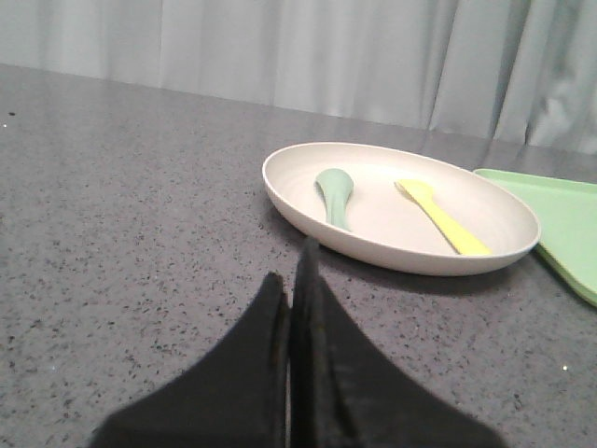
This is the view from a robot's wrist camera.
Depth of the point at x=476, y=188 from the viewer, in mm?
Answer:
440
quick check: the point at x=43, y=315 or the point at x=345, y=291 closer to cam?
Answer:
point at x=43, y=315
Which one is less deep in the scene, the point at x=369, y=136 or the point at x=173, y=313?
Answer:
point at x=173, y=313
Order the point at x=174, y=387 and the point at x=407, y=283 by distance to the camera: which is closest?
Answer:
point at x=174, y=387
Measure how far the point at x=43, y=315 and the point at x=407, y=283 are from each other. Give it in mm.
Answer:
212
